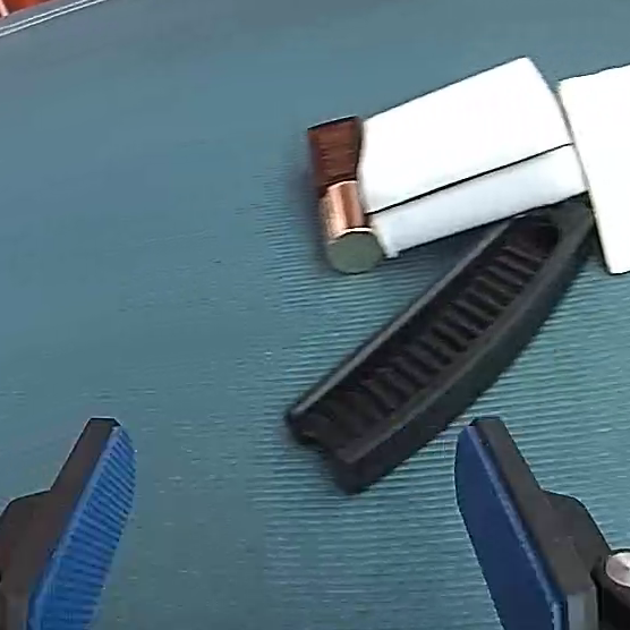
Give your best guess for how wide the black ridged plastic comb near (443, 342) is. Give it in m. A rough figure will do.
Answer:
0.03 m.
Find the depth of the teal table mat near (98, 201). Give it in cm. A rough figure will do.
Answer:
29 cm.
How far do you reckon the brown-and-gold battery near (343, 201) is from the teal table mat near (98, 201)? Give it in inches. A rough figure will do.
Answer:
5 in.
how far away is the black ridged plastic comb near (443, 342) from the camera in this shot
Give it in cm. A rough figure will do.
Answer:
17 cm.
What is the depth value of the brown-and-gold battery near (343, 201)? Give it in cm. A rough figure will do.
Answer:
21 cm.
